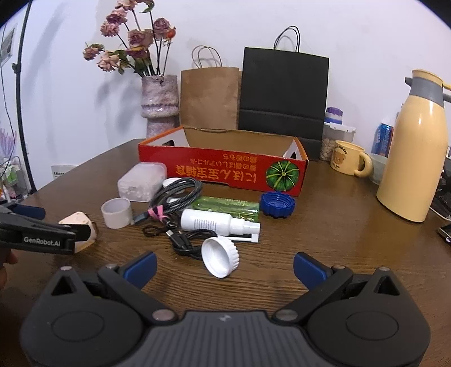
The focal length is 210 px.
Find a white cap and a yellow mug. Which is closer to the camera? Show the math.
White cap: at (220, 253), depth ≈ 20.9 cm
Yellow mug: at (349, 158), depth ≈ 49.8 cm
Depths: 20.9 < 49.8
Answer: white cap
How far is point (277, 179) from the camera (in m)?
0.37
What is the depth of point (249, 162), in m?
0.36
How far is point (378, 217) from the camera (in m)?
0.33
